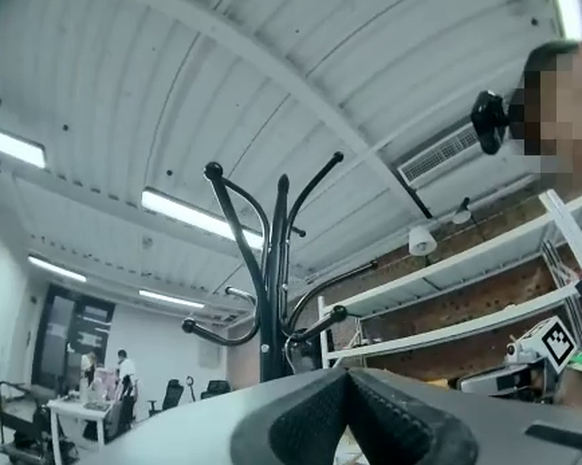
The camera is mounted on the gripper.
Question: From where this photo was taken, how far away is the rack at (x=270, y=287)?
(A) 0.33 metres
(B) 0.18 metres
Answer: A

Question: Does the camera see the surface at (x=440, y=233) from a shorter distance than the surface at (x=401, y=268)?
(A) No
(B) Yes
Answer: B

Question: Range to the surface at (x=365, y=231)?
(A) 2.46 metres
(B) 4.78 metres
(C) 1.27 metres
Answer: A

